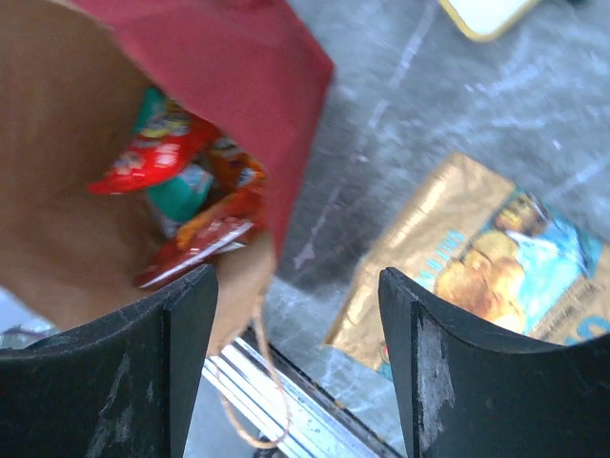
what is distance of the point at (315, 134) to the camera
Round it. About 43 centimeters.
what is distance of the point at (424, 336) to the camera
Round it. About 9 centimeters.
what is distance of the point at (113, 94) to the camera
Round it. About 40 centimeters.
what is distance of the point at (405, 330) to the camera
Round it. About 10 centimeters.
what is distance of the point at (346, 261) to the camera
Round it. About 42 centimeters.
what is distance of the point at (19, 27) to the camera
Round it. About 28 centimeters.
